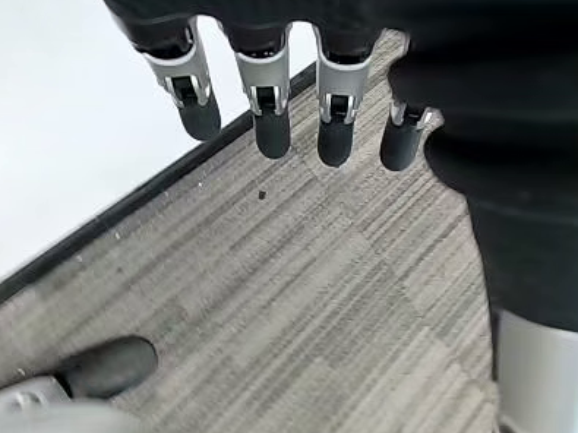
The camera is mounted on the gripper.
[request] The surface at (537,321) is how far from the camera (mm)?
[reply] 63 millimetres
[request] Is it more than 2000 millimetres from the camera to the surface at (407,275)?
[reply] no
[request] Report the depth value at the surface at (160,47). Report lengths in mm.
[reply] 129 millimetres
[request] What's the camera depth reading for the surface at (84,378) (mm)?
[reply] 527 millimetres
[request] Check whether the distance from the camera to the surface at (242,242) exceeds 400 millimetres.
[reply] yes
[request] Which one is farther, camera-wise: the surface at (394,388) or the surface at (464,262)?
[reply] the surface at (464,262)
